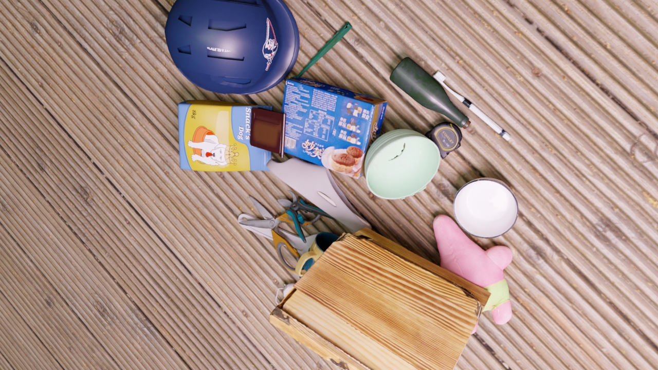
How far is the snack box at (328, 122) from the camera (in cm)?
97.1
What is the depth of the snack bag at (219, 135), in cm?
108.6
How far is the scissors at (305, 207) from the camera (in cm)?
105.2
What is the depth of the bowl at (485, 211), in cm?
89.3
